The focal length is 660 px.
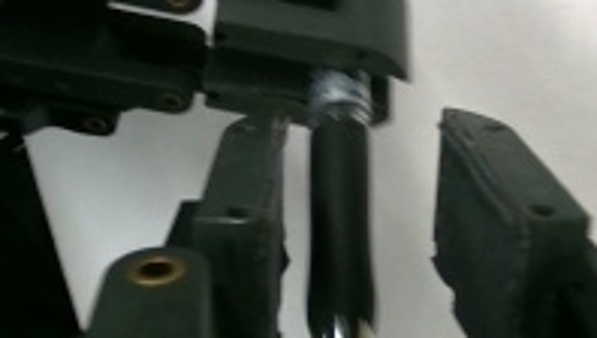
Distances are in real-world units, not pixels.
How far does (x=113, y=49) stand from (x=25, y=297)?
216 mm

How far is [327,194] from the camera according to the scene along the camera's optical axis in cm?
11.7

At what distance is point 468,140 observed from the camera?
9.2 cm

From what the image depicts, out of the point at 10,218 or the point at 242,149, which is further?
the point at 10,218

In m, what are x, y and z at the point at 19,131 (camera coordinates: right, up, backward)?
(-0.064, 0.009, -0.152)

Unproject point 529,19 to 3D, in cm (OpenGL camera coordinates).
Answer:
(7.1, 4.6, -19.8)

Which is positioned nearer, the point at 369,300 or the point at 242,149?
the point at 242,149

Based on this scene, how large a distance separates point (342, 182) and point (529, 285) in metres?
0.048

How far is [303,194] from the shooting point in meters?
0.204

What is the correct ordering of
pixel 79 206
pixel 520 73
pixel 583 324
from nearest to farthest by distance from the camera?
pixel 583 324 → pixel 520 73 → pixel 79 206

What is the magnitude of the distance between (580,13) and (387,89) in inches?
3.53

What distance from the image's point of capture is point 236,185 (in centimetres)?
8.0

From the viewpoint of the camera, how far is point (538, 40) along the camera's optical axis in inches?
7.65

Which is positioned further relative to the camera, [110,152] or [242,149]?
[110,152]

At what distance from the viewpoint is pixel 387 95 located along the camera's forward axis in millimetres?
140

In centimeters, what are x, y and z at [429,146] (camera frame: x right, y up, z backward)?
(3.9, 0.7, -19.5)

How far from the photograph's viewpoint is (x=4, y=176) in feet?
1.204

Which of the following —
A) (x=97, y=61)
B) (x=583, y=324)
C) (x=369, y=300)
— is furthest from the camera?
(x=97, y=61)

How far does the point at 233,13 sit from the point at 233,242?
2.41 inches

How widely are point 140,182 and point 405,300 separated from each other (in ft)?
0.325

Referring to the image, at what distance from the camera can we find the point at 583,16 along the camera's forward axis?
0.630ft

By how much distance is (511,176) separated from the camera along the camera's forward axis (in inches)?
3.22
